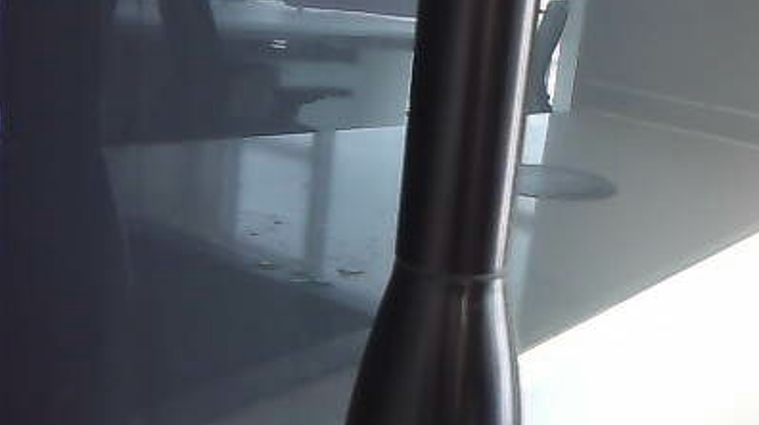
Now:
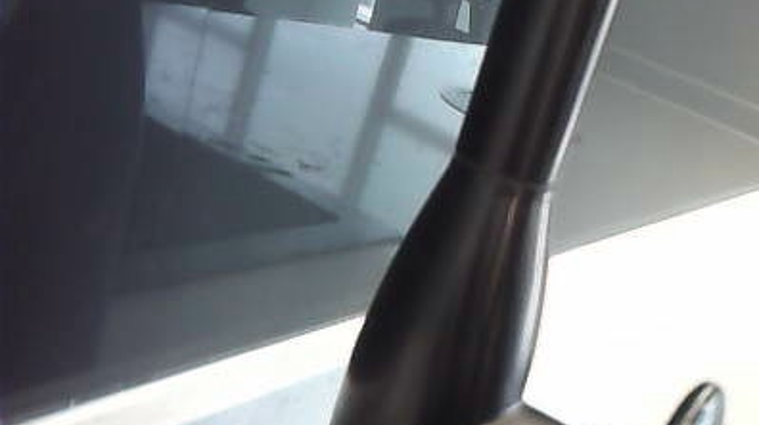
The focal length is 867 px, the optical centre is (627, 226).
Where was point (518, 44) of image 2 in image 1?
[434, 139]
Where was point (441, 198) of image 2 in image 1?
[391, 307]
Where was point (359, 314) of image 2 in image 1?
hidden
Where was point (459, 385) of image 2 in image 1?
out of view
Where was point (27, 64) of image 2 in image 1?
out of view
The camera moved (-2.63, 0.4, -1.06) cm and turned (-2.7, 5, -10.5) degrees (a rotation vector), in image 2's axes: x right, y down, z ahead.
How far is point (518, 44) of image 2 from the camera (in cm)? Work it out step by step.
Match in image 1: (434, 139)
Lens distortion: small
Without the rotation = (434, 139) rotated by (2.7, -5, 10.5) degrees = (375, 53)
Disparity in x = 375 − 518 = -143 px
Pixels from centre = 375 − 627 = -252 px
Depth = (focal length × move right − pixels from centre × move ahead) ÷ disparity = (867 × (-2.63) − (-252) × (-1.06)) ÷ (-143) = (-2280.21 − 267.12) ÷ (-143) = -2547.33 ÷ (-143) = 17.8 cm
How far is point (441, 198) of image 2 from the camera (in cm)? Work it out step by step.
Match in image 1: (391, 307)
Lens distortion: small
Without the rotation = (391, 307) rotated by (2.7, -5, 10.5) degrees = (301, 215)
Disparity in x = 301 − 441 = -140 px
Pixels from centre = 301 − 627 = -326 px
Depth = (focal length × move right − pixels from centre × move ahead) ÷ disparity = (867 × (-2.63) − (-326) × (-1.06)) ÷ (-140) = (-2280.21 − 345.56) ÷ (-140) = -2625.77 ÷ (-140) = 18.8 cm
